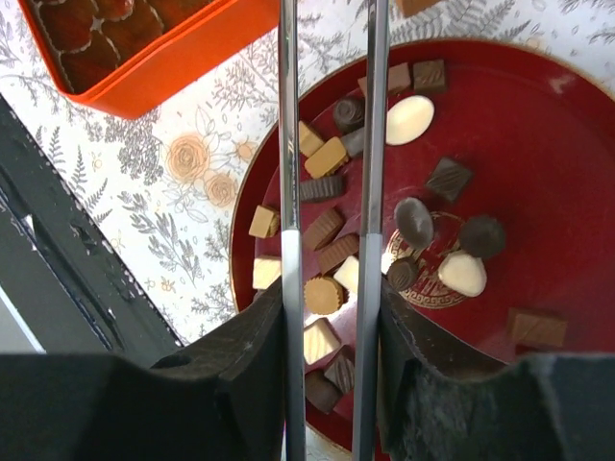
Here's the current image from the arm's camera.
Would pulling the red plate near x=596, y=192 to the left bring it closer to the centre of the photo?
Answer: yes
Gust hitting the red plate near x=596, y=192 on its centre-facing side: would it move right or left in the photo?
Answer: right
